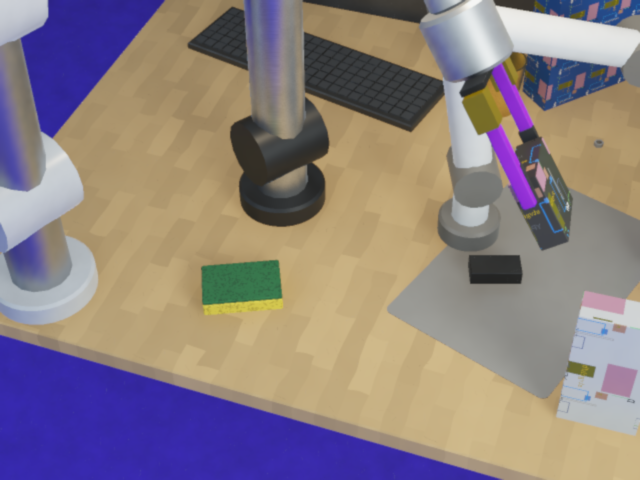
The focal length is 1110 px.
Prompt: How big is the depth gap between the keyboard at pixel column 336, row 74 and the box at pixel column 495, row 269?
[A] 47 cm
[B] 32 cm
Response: B

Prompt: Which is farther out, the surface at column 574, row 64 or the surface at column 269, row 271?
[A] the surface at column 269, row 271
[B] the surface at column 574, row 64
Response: B

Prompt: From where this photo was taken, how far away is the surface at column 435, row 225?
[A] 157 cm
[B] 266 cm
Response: A

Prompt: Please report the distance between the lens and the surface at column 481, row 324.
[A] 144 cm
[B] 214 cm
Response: A

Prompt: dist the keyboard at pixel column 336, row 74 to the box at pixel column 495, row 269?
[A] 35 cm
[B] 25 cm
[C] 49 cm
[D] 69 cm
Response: C

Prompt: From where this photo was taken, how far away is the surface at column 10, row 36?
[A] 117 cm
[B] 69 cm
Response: A

